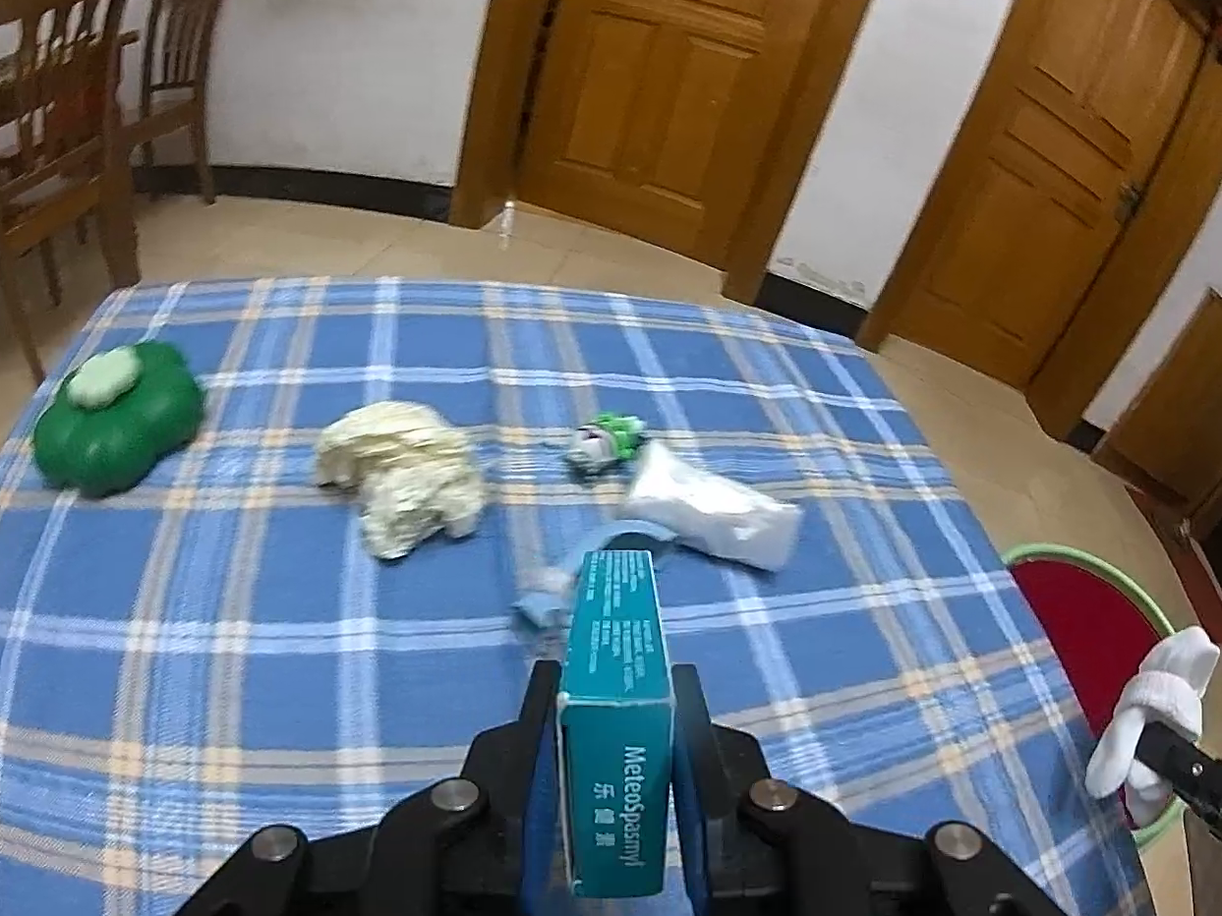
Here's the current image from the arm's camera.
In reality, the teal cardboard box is two centimetres wide.
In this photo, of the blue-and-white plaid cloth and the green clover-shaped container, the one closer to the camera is the blue-and-white plaid cloth.
